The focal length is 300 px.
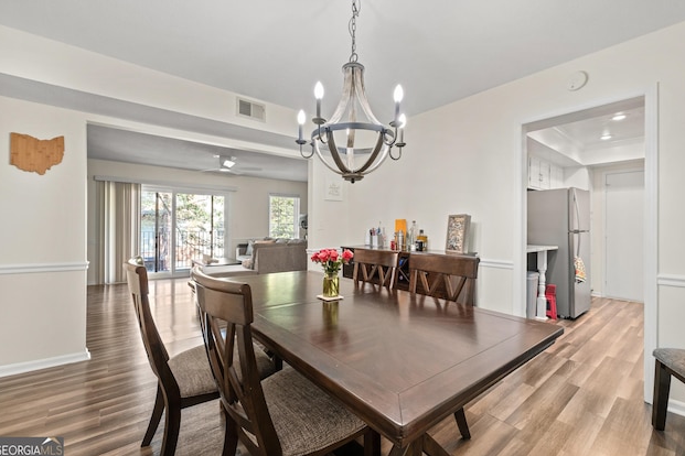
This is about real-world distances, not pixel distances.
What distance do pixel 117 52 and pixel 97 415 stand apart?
2.53 m

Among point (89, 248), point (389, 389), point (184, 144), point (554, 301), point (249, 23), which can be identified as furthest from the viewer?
point (89, 248)

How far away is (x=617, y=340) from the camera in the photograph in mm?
3067

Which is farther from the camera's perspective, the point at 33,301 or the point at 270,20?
the point at 33,301

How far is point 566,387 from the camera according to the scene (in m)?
2.20

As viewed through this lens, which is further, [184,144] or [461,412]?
[184,144]

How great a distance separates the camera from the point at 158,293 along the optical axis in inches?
202

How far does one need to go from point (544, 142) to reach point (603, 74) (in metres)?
1.78

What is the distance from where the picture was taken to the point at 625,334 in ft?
10.6

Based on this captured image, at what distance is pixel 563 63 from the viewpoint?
236 cm

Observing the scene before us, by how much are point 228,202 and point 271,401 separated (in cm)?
684

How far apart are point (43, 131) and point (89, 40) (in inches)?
35.8

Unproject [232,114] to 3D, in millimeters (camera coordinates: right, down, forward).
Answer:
(-1096, -1137, 3004)

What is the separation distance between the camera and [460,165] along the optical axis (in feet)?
10.2

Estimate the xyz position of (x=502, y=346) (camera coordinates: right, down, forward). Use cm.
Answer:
(59, 43, 110)

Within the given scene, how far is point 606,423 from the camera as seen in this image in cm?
179

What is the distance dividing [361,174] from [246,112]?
6.26 ft

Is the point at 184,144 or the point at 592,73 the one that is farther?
the point at 184,144

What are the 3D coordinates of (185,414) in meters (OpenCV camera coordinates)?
(-0.97, 1.16, 1.89)

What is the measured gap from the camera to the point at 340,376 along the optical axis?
0.89 m

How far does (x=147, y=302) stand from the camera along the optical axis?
1326 mm

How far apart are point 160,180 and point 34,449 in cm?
578

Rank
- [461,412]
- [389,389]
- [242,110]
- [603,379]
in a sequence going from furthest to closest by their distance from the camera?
[242,110], [603,379], [461,412], [389,389]
